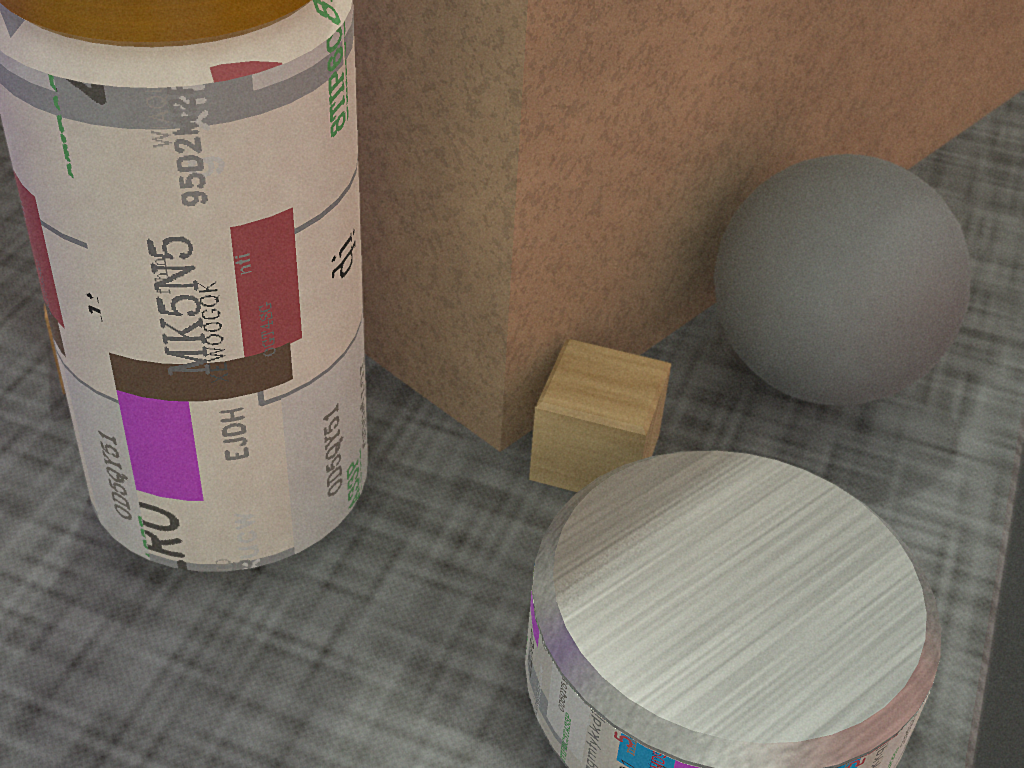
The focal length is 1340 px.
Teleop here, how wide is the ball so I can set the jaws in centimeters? 6
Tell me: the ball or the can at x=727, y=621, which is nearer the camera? can
